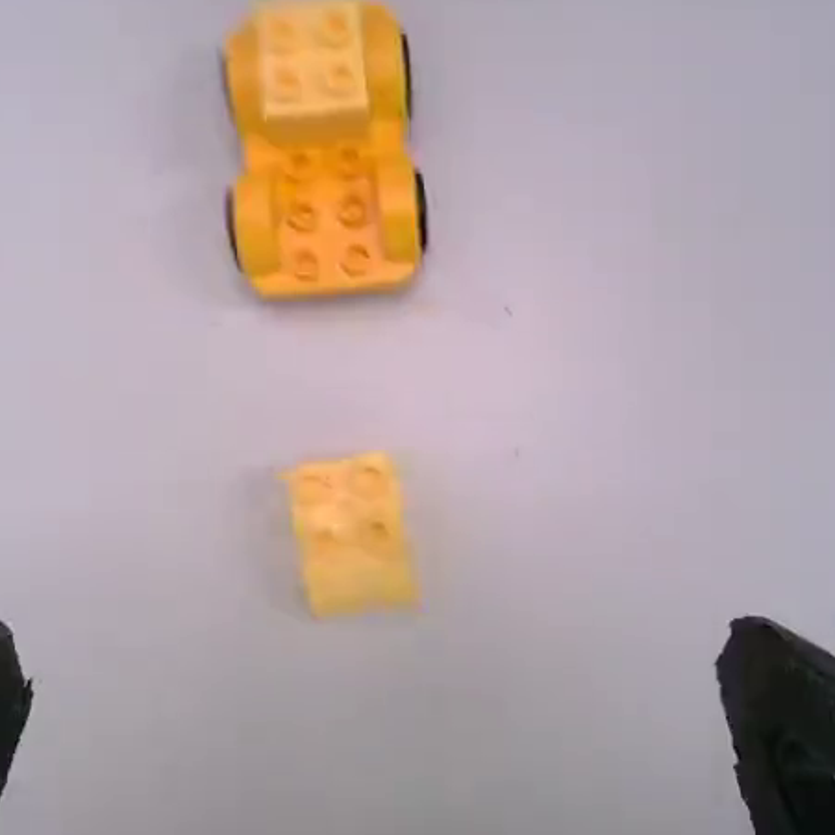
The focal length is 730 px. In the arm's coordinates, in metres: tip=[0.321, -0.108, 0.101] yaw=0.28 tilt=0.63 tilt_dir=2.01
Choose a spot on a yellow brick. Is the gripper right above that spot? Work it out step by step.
Yellow brick: at (352, 535)
Going straight down, the gripper lands at: (421, 581)
Gap right in the picture ≈ -0.019 m
Gap up in the picture ≈ 0.014 m
Picture right, in the arm's axes = (cos(yaw), sin(yaw)) = (cos(0.28), sin(0.28)) = (0.961, 0.276)
Picture up, in the arm's axes = (-sin(yaw), cos(yaw)) = (-0.276, 0.961)
Move = gap right · picture right + gap up · picture up = -0.019 · (0.961, 0.276) + 0.014 · (-0.276, 0.961) = (-0.022, 0.008) m
Target = tip + move = (0.321, -0.108) + (-0.022, 0.008) = (0.299, -0.100) m
Length of the move = √((-0.022)² + 0.008²) = 0.023 m
Lined up (within 0.02 m)? 0.023 ≥ 0.02, so no
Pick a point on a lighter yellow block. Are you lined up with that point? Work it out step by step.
Lighter yellow block: at (313, 62)
Going straight down, the gripper lands at: (421, 581)
Gap right in the picture ≈ -0.028 m
Gap up in the picture ≈ 0.153 m
Picture right, in the arm's axes = (cos(yaw), sin(yaw)) = (cos(0.28), sin(0.28)) = (0.961, 0.276)
Picture up, in the arm's axes = (-sin(yaw), cos(yaw)) = (-0.276, 0.961)
Move = gap right · picture right + gap up · picture up = -0.028 · (0.961, 0.276) + 0.153 · (-0.276, 0.961) = (-0.069, 0.139) m
Target = tip + move = (0.321, -0.108) + (-0.069, 0.139) = (0.252, 0.031) m
Length of the move = √((-0.069)² + 0.139²) = 0.155 m
Lined up (within 0.02 m)? 0.155 ≥ 0.02, so no
